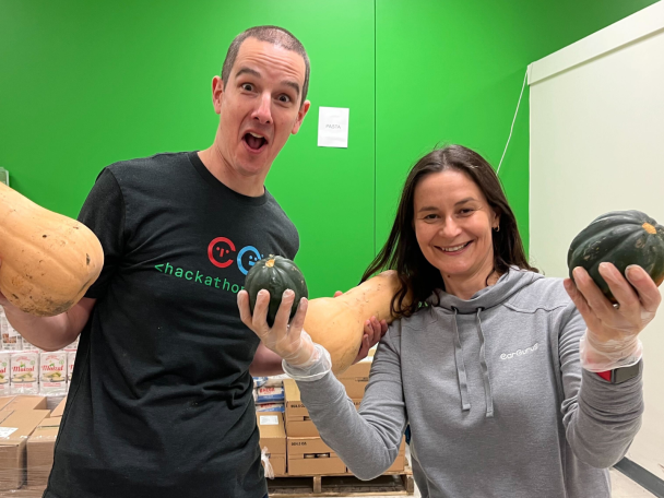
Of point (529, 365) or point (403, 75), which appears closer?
point (529, 365)

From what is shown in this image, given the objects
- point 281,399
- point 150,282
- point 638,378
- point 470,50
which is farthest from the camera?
point 470,50

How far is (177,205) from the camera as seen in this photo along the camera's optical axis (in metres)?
1.29

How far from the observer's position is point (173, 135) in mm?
3859

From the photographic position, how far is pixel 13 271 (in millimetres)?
1057

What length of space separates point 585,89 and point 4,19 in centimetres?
423

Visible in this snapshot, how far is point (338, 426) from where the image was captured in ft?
3.79

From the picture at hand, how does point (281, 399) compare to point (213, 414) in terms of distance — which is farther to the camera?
point (281, 399)

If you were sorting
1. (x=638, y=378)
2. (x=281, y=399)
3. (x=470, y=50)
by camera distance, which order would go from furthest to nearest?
(x=470, y=50)
(x=281, y=399)
(x=638, y=378)

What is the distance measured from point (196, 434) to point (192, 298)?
1.07 ft

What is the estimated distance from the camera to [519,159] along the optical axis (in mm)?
4424

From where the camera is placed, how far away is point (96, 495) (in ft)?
3.85

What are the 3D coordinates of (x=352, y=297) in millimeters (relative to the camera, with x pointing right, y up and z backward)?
(62, -154, -1627)

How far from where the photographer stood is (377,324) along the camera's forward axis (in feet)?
5.16

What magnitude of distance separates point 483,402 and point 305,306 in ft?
1.74

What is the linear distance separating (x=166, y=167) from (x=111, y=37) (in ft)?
9.85

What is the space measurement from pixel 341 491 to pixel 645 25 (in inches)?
138

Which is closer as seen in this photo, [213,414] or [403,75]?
[213,414]

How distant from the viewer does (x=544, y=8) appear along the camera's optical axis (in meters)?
4.34

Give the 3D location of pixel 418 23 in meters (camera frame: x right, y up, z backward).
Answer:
(0.69, 1.81, -4.15)

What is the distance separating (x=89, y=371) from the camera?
1.28 meters

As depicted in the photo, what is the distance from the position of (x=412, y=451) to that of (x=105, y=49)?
11.9 ft

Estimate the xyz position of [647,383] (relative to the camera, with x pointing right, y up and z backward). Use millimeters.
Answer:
(1981, -851, -3351)
